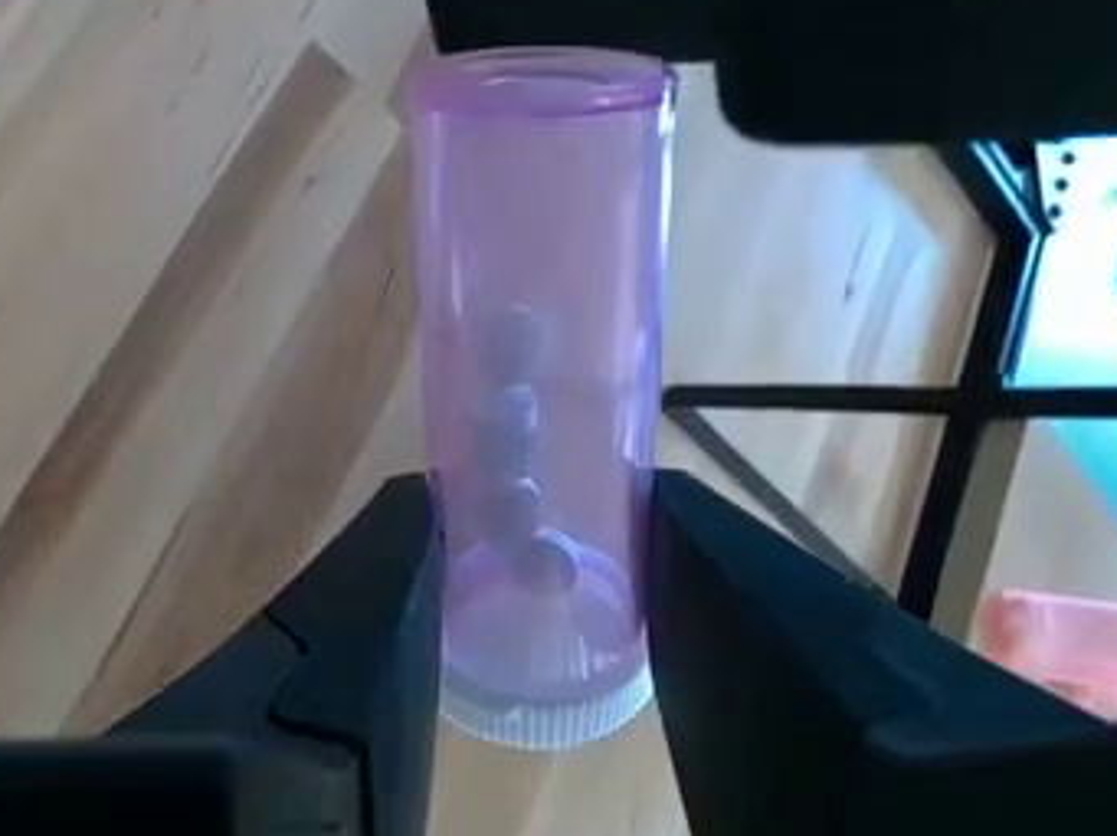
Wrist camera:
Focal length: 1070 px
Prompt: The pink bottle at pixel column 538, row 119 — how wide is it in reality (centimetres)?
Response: about 2.2 centimetres

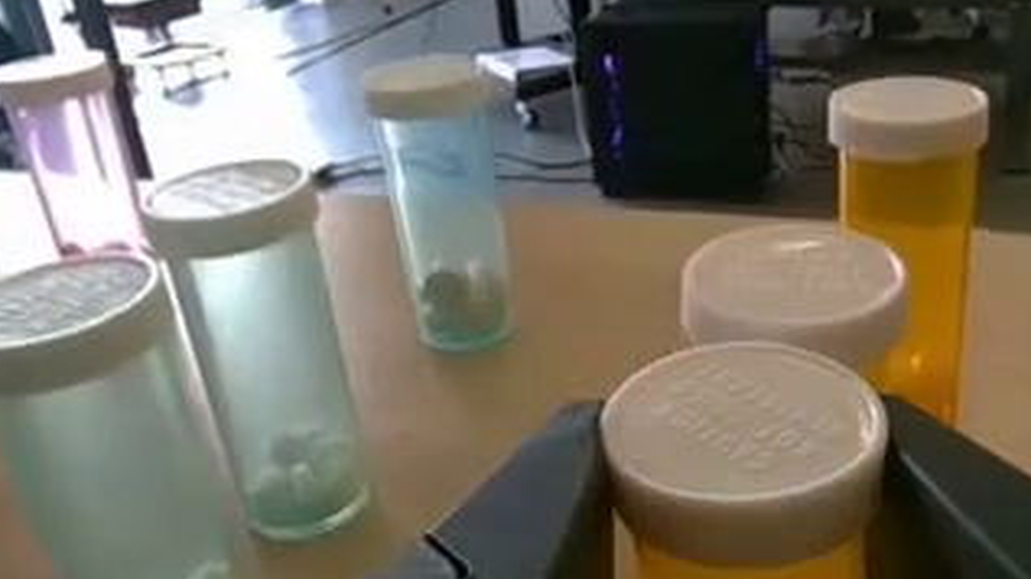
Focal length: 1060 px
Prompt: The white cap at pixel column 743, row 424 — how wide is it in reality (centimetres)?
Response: about 2.4 centimetres

